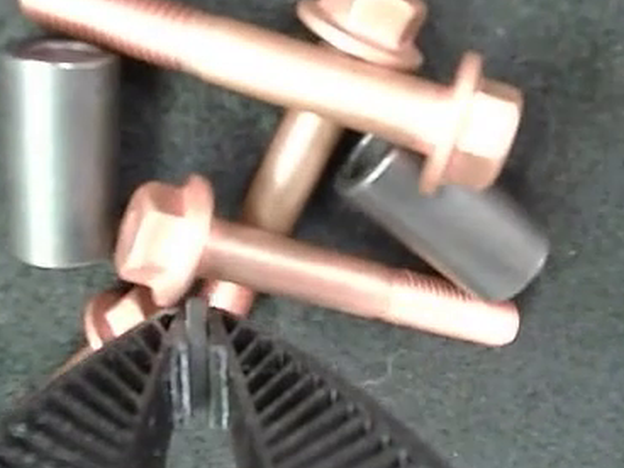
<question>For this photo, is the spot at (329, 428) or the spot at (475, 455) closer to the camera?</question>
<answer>The spot at (329, 428)</answer>
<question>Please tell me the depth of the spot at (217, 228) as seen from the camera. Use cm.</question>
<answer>14.6 centimeters</answer>
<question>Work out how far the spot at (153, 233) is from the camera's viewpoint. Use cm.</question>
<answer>14.0 centimeters</answer>
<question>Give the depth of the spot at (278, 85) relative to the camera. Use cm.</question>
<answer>13.1 centimeters</answer>
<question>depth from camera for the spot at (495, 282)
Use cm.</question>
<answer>15.0 centimeters</answer>
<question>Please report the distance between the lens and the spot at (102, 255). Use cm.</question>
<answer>15.7 centimeters</answer>
